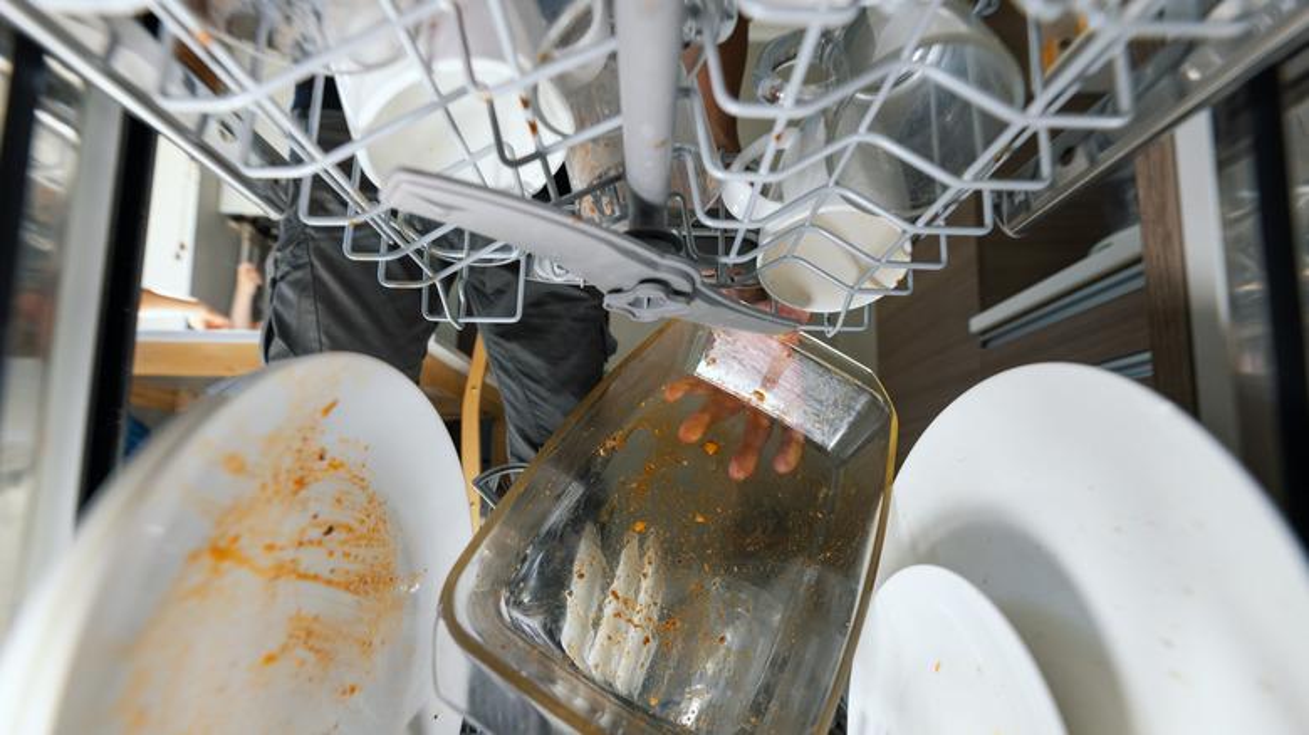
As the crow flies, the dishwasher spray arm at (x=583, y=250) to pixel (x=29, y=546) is 27 inches.
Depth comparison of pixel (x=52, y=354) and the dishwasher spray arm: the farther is pixel (x=52, y=354).
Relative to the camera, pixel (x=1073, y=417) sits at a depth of 33 inches.
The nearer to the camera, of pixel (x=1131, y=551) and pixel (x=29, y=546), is pixel (x=1131, y=551).
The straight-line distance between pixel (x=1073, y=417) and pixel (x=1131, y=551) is 5 inches.
